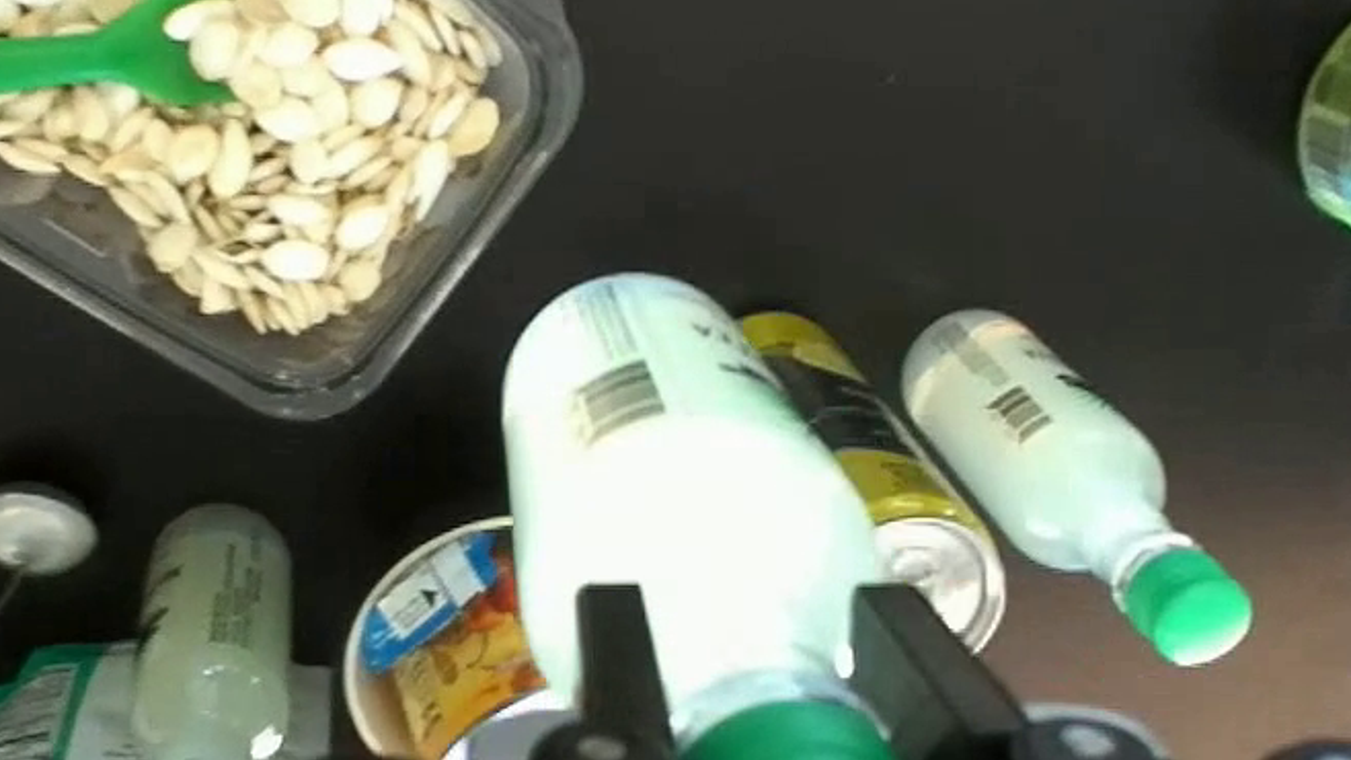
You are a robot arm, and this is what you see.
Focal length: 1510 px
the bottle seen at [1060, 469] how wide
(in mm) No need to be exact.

47 millimetres

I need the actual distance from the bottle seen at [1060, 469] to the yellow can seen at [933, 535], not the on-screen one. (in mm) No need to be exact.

57 millimetres

